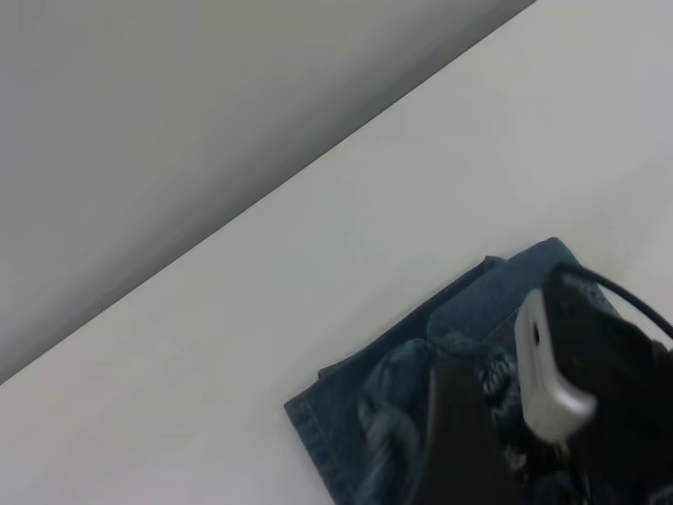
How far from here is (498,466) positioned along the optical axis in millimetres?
90

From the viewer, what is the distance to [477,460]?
90 mm

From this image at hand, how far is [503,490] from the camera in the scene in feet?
0.274

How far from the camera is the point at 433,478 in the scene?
0.087 metres

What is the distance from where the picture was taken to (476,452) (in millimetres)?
92

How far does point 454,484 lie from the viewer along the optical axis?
0.276 ft
